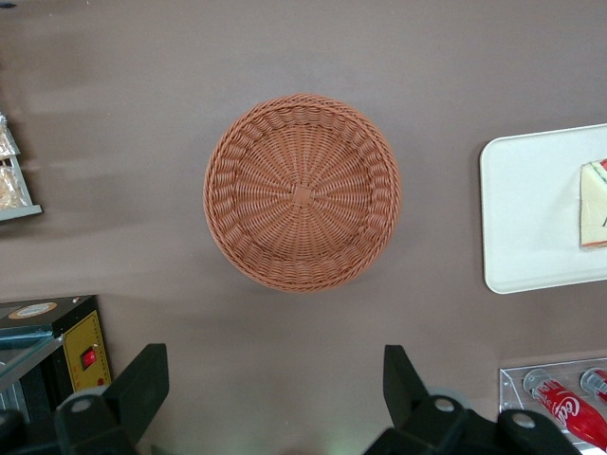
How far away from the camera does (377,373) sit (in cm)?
66.4

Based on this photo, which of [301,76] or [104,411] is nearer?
[104,411]

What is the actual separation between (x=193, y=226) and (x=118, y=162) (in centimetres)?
15.3

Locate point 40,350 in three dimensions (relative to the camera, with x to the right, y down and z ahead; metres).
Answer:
(-0.348, 0.155, 0.479)

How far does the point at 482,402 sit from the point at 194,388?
53.0cm

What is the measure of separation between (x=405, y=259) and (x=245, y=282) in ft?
0.902

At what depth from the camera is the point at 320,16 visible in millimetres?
552

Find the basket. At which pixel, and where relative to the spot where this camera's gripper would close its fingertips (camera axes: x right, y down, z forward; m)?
[302,191], offset (0.006, -0.117, 0.422)

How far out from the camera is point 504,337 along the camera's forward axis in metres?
0.658

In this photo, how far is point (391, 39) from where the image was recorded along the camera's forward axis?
0.560 meters

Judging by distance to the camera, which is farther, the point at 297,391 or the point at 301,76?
the point at 297,391

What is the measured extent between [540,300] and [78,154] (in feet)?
2.673

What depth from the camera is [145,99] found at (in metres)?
0.566

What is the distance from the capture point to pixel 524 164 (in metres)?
0.600

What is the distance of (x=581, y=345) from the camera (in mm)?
665

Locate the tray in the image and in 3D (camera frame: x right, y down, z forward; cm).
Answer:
(531, 213), at (38.0, -3.2, 61.6)

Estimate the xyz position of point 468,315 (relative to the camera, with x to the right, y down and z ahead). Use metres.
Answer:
(0.287, 0.146, 0.648)

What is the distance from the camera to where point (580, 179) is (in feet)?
1.996

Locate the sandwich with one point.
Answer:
[595,204]

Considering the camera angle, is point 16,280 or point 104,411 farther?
point 16,280
